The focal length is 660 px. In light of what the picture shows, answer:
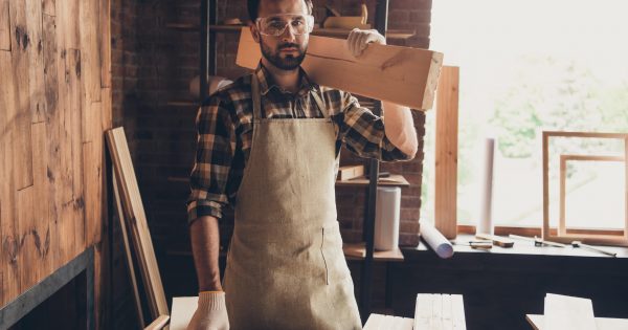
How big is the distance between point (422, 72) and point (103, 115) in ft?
6.70

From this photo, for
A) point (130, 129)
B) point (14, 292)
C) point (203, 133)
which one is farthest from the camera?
point (130, 129)

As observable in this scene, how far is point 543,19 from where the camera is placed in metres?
4.05

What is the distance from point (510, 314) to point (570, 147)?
1.09 m

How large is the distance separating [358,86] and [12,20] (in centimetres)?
119

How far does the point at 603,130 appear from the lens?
13.4 ft

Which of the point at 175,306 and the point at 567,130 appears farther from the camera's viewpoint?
the point at 567,130

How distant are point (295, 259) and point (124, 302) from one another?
6.60 feet

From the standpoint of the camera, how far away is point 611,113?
161 inches

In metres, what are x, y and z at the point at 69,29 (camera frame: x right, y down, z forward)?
(-1.01, -0.56, 2.72)

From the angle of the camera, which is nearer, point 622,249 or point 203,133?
point 203,133

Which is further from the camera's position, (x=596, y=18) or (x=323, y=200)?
(x=596, y=18)

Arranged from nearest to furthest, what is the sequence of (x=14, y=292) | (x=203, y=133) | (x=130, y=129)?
(x=203, y=133)
(x=14, y=292)
(x=130, y=129)

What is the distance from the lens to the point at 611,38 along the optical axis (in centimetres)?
407

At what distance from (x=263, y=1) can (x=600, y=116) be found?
288cm

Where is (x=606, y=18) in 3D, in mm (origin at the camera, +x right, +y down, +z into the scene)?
(1793, -898, 4047)

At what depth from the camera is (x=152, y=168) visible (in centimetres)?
387

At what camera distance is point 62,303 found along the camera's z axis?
2947mm

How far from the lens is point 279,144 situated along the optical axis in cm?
200

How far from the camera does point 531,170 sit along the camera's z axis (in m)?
4.17

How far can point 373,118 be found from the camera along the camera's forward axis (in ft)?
6.95

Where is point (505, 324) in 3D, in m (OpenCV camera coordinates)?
(1.14, 0.95, 3.95)

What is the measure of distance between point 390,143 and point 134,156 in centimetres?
214
